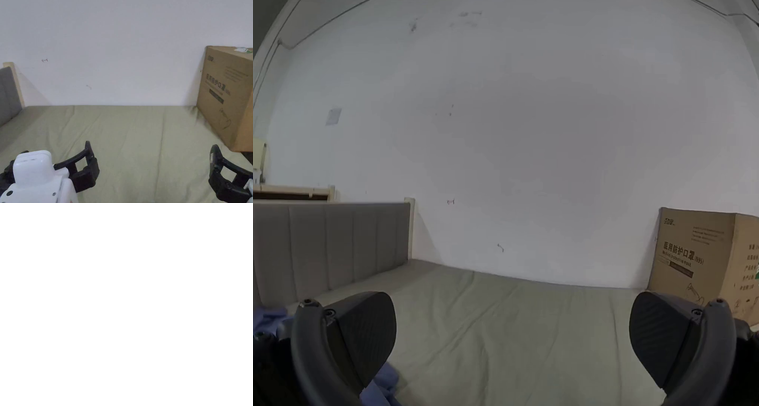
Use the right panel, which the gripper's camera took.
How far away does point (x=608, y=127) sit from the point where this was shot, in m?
1.098 meters from the camera.
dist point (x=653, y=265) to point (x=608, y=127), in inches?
34.3 inches
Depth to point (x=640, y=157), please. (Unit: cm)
Roughly 106.8 centimeters from the viewpoint.
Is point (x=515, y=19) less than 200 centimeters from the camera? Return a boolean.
true
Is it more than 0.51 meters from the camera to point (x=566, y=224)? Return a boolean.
true
